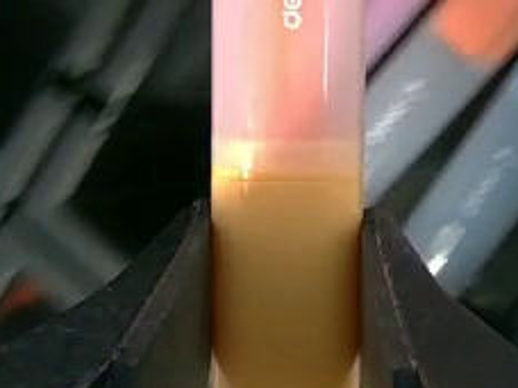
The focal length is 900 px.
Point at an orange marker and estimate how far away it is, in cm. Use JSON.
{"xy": [289, 35], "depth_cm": 13.6}
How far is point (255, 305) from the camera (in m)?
0.14
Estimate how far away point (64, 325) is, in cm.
9.5
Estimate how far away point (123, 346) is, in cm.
9.0
